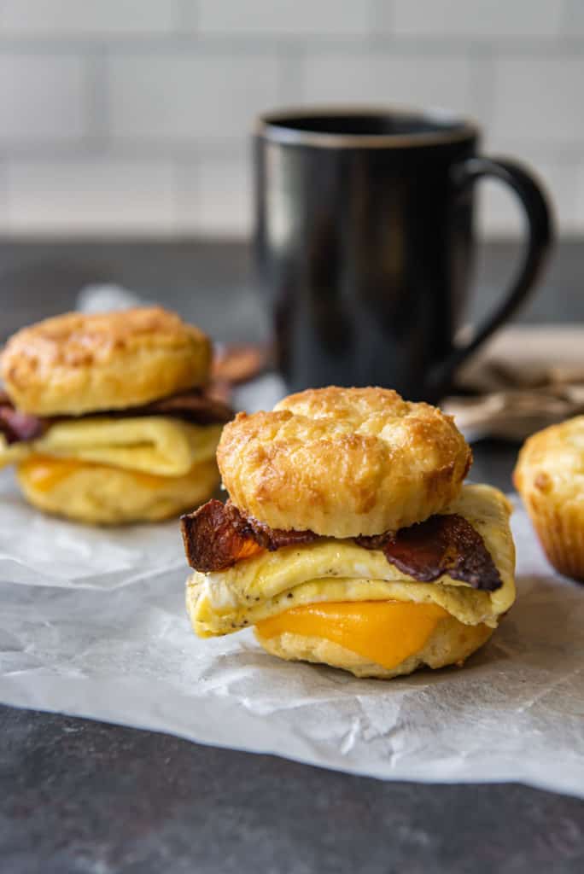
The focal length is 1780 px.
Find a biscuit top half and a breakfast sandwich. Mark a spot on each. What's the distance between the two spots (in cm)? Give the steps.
Biscuit top half: pixel (342, 462), depth ≈ 51.7 cm
Breakfast sandwich: pixel (352, 537), depth ≈ 52.5 cm
Difference in the image plane ≈ 2.2 cm
Depth difference = 52.5 - 51.7 = 0.8 cm
Distance = √(difference in the image plane² + depth difference²) = √(2.2² + 0.8²) = 2.3 cm
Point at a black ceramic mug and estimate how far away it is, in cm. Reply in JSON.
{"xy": [378, 245], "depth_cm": 68.5}
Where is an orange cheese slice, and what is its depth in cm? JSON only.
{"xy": [361, 626], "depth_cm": 52.3}
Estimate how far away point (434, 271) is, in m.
0.695
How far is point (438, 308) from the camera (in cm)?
70.1
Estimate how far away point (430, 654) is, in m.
0.530
